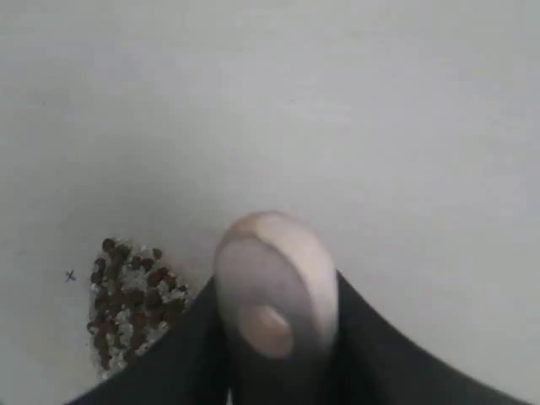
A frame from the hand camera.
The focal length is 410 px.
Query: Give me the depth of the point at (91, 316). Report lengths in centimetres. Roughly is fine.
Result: About 24 cm.
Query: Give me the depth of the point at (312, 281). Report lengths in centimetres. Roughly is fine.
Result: About 8 cm.
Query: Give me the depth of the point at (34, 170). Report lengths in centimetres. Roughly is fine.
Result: About 29 cm.
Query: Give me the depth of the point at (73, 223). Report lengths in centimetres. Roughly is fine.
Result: About 26 cm.
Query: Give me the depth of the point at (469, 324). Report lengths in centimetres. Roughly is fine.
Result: About 15 cm.
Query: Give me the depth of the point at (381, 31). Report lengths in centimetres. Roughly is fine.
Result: About 17 cm.
